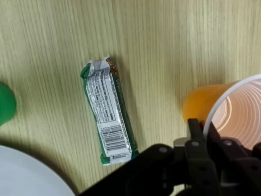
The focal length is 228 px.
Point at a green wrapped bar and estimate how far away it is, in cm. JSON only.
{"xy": [108, 114], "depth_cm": 27.4}
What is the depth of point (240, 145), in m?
0.126
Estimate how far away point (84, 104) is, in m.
0.299
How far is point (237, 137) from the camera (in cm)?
25.4
